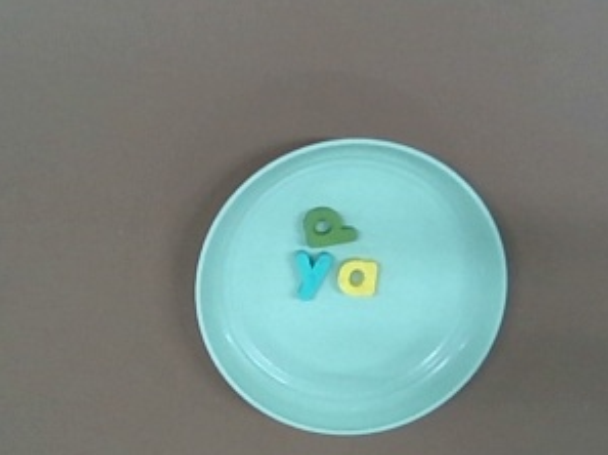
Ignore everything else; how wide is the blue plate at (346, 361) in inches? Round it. 8 in
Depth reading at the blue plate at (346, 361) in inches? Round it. 21 in
